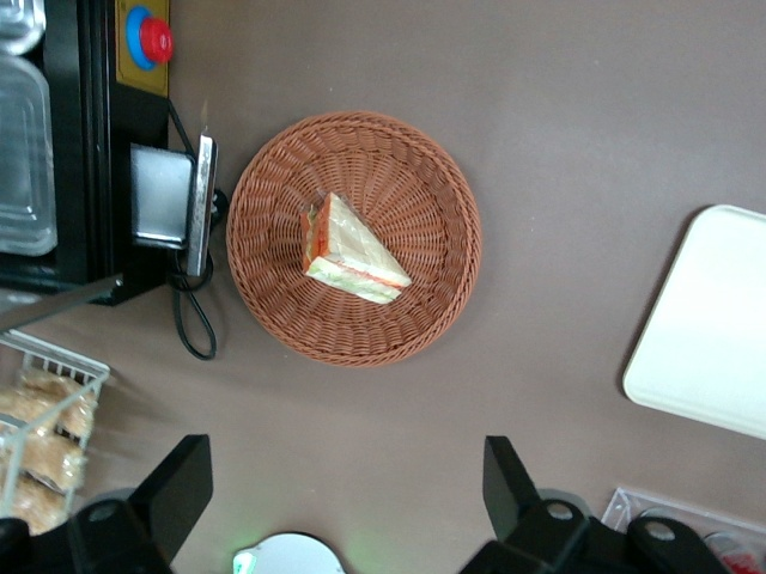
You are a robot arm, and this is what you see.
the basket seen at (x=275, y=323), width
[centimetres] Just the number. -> 29.1
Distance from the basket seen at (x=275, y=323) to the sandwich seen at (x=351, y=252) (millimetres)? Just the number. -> 155
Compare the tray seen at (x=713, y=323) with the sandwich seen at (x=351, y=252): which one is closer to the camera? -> sandwich
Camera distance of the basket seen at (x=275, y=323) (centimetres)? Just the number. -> 56.6
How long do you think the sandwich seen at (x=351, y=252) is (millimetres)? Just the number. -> 140
